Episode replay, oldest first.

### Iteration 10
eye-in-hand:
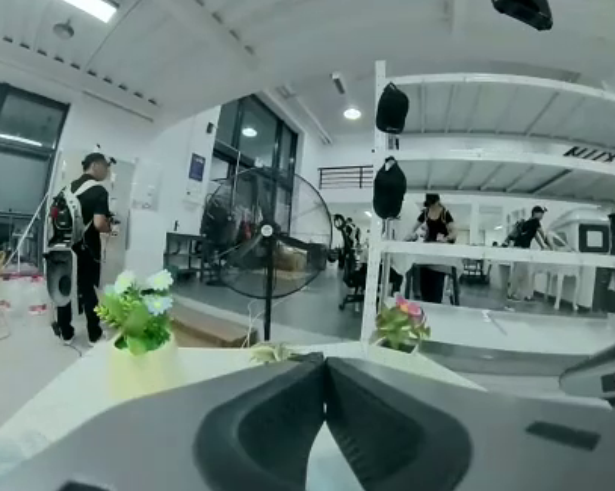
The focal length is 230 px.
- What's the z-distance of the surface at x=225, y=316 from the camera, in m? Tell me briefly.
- I'd estimate 2.16 m.

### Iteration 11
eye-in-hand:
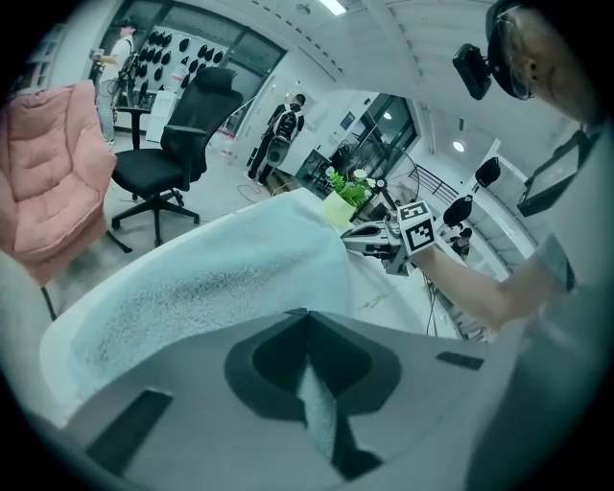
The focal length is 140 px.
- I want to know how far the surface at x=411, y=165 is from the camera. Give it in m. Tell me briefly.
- Close to 1.11 m.
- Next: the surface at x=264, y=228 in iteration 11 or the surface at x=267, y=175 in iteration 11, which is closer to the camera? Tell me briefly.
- Closer: the surface at x=264, y=228 in iteration 11
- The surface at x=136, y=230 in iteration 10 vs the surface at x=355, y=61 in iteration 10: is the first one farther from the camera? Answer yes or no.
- yes
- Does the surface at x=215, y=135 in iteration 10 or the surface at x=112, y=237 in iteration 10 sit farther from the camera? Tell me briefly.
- My answer is the surface at x=215, y=135 in iteration 10.
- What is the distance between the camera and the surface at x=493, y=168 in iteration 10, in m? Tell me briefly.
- Maybe 0.87 m.
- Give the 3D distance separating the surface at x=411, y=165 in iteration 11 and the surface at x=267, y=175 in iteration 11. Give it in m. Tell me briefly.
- My estimate is 2.07 m.
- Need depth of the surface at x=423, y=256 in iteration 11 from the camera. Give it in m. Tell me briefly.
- Looks like 0.26 m.
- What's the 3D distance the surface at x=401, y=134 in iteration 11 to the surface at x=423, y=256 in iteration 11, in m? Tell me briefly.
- 6.94 m or so.
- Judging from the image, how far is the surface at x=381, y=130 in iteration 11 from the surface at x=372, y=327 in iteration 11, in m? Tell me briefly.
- It comes to 6.06 m.
